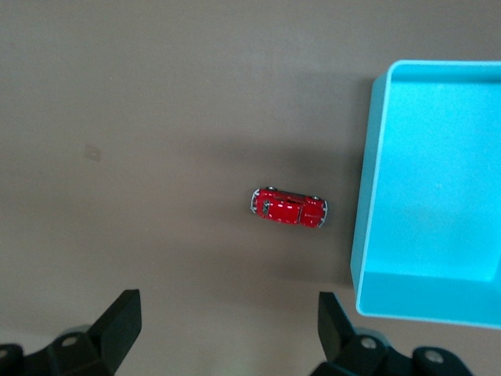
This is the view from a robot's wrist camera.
Is the breadth of the toy smaller than 9.5 cm? (Y/N)
Y
Longest side of the toy — how long?
11.5 cm
